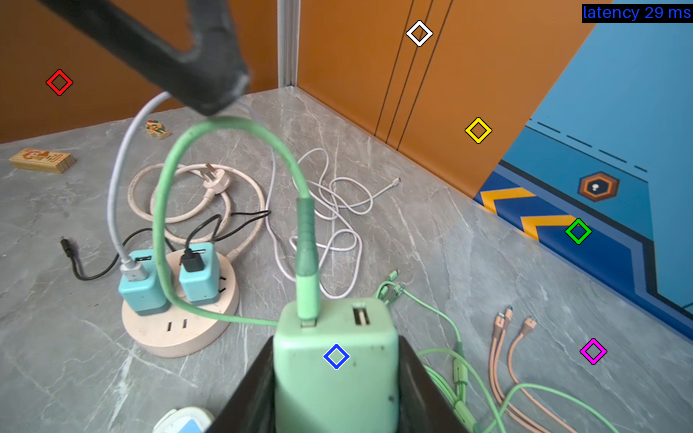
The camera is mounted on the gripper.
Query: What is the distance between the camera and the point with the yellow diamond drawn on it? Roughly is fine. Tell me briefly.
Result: 47 cm from the camera.
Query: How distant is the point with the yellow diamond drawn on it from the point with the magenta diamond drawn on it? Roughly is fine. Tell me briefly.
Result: 36 cm
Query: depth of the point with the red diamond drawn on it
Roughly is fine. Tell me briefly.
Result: About 43 cm from the camera.
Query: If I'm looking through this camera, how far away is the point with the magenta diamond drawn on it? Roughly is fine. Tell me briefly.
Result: The depth is 31 cm.
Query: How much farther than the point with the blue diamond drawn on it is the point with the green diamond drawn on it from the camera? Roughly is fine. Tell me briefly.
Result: About 35 cm further away.
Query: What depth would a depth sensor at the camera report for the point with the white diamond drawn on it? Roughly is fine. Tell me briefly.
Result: Depth: 47 cm.
